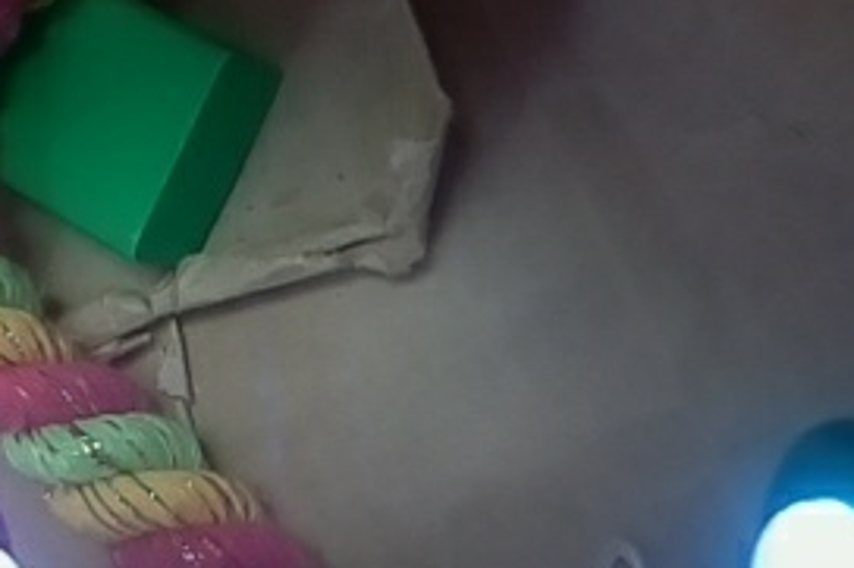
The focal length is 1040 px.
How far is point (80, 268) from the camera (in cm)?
13.8
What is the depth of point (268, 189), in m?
0.134
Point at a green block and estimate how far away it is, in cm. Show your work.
Location: (120, 120)
Edge pixels: (0, 63), (234, 177)
Apparent size = √((234 - 0)² + (177 - 63)²) = 260 px
Actual size ≈ 3.3 cm
Distance = focal length × actual size / apparent size = 1040 × 3.3 / 260 = 13.2 cm
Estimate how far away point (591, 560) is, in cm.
11.7
